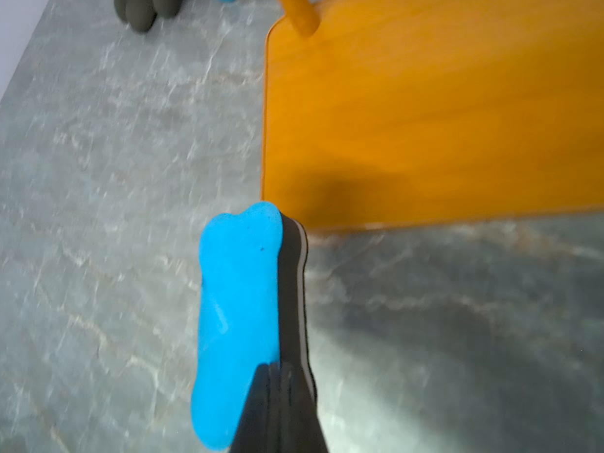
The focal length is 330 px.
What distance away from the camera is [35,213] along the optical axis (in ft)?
0.985

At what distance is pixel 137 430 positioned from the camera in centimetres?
20.4

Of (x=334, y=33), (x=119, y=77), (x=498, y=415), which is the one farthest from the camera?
(x=119, y=77)

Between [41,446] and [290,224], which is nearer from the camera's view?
[290,224]

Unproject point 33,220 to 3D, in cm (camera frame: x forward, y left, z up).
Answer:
(29.8, 26.2, 0.6)

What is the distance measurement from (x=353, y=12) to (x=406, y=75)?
0.183 feet

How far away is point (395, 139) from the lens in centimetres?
16.6

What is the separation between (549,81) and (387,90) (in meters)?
0.067

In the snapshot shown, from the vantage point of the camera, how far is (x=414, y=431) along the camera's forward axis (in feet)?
0.483

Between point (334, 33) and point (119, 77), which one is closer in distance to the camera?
point (334, 33)

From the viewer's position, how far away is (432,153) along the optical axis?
158 millimetres

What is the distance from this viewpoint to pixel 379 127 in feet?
0.562

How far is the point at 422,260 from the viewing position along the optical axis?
0.157 meters

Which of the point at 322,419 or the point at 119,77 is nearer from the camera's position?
the point at 322,419

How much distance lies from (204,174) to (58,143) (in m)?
0.204

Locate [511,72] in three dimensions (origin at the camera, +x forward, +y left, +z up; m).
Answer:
(0.152, -0.093, 0.065)

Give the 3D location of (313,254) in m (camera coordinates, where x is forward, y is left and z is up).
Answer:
(0.178, -0.005, -0.013)

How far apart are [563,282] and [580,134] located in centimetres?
5.4

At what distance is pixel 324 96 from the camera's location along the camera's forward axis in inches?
7.41

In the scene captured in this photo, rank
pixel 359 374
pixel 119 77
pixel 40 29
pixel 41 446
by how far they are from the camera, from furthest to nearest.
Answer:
pixel 40 29, pixel 119 77, pixel 41 446, pixel 359 374

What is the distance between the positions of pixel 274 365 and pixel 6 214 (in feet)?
1.257

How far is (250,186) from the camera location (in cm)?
20.3
